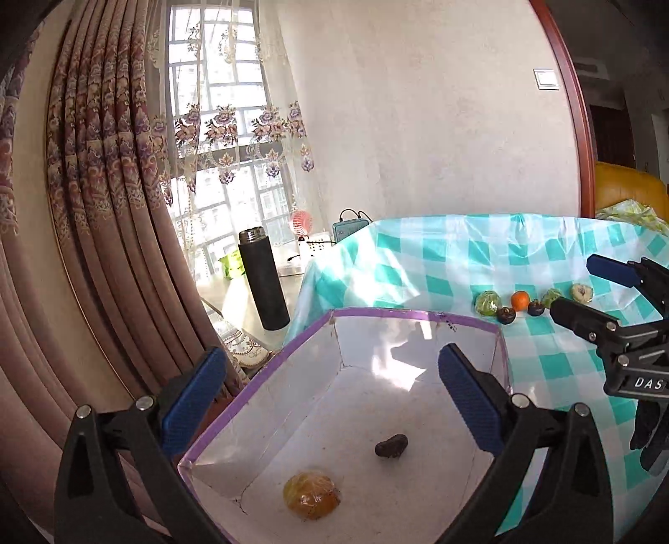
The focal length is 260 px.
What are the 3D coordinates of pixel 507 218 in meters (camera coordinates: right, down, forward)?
(0.419, -0.137, 0.506)

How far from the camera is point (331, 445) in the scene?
283 millimetres

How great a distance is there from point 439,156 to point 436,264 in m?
0.66

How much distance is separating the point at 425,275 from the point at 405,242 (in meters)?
0.11

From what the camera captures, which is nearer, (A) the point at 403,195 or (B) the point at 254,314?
(B) the point at 254,314

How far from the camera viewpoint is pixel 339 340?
1.299 feet

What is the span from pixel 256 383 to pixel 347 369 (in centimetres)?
18.3

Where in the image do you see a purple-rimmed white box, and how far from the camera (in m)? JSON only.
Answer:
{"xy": [418, 314], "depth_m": 0.327}

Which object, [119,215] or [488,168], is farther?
[488,168]

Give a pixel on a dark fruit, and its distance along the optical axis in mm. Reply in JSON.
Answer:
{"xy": [391, 445], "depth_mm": 242}

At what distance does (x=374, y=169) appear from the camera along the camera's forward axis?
951mm

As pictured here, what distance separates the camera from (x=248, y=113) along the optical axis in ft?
3.13

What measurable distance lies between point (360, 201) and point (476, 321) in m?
0.87

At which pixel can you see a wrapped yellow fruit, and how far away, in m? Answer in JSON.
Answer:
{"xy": [311, 494], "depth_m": 0.196}

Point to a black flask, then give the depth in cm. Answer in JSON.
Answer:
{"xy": [263, 278], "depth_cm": 50.2}

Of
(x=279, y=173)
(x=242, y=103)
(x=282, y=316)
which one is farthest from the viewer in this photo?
(x=279, y=173)

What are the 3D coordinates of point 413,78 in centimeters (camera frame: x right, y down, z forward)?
(35.0, -85.9, 84.4)

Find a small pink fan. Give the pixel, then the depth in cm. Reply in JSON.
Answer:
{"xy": [301, 222], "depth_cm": 87.4}

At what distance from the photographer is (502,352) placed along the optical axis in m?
0.23

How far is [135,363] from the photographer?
0.55 m

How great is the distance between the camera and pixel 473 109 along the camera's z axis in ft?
2.47

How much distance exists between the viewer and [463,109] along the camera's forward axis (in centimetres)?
77.9
